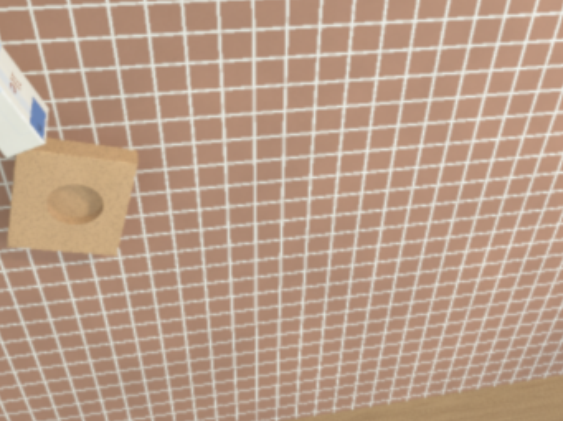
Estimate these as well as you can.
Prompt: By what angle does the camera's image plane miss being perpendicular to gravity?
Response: 44°

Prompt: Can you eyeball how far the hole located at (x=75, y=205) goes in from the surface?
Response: 0.6cm

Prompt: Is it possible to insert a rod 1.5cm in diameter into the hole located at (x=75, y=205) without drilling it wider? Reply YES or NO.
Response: YES

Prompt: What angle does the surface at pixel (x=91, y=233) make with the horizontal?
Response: 0°

